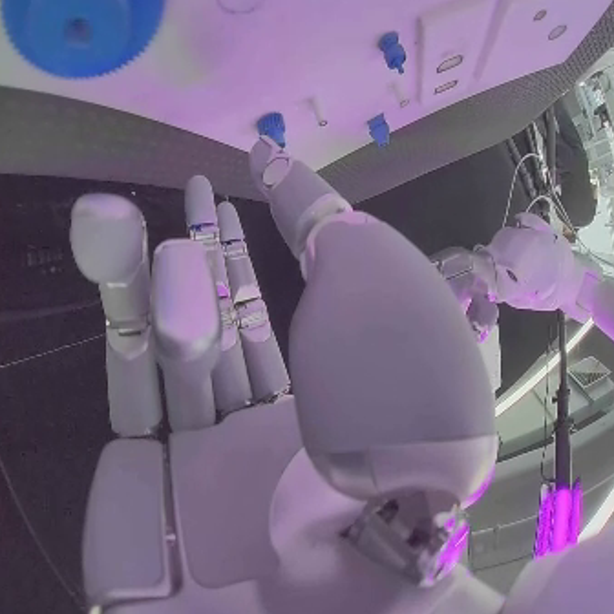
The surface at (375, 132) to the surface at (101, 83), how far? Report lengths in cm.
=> 23.7 cm
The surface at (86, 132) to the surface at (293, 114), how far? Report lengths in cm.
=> 15.4 cm
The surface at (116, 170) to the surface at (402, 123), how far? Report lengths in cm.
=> 30.9 cm
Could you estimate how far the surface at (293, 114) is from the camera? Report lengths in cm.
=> 17.3 cm
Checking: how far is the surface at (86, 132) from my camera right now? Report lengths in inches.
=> 3.7 in
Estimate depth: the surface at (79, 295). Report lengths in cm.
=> 46.0 cm
